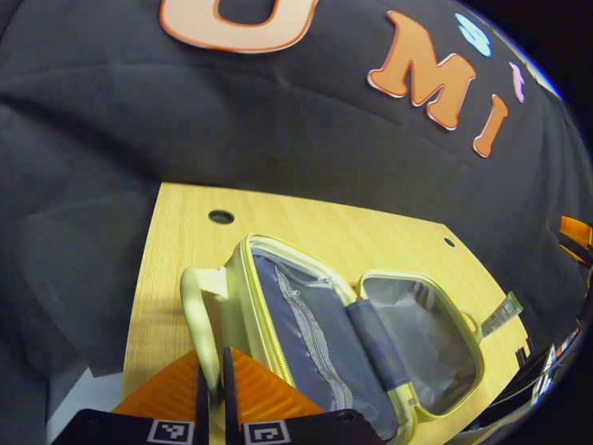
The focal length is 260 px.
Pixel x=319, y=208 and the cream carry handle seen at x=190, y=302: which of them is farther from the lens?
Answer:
When pixel x=319, y=208 and the cream carry handle seen at x=190, y=302 are compared by camera distance, the farther is pixel x=319, y=208.
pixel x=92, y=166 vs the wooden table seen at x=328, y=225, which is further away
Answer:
Of the pair pixel x=92, y=166 and the wooden table seen at x=328, y=225, the one farther out is the wooden table seen at x=328, y=225.
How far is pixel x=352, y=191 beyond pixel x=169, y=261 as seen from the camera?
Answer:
The depth gap between pixel x=169, y=261 and the farther pixel x=352, y=191 is 41.9 cm.
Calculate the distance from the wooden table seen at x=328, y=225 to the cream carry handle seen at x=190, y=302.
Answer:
The real-world distance between the wooden table seen at x=328, y=225 and the cream carry handle seen at x=190, y=302 is approximately 55.3 cm.
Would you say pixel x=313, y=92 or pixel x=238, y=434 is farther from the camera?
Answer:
In terms of distance to the camera, between pixel x=313, y=92 and pixel x=238, y=434 the larger belongs to pixel x=313, y=92.
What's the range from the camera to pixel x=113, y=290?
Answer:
Pixel x=113, y=290 has a depth from the camera of 57.3 cm.
